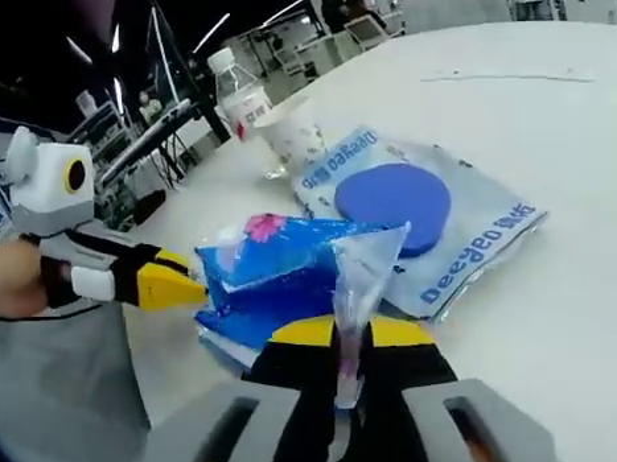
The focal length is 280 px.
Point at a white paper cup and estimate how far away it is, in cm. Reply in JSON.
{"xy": [290, 130], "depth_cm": 26.9}
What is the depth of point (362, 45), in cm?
292.4
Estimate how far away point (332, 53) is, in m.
3.789
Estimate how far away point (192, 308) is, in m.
0.214
